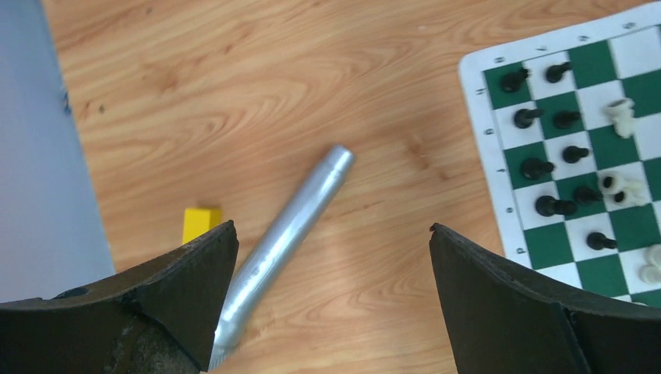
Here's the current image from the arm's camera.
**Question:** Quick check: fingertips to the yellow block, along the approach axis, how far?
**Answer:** Approx. 3.6 inches

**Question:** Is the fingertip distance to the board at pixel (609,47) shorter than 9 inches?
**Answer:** No

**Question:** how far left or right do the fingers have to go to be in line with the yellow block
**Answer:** 4.7 inches left

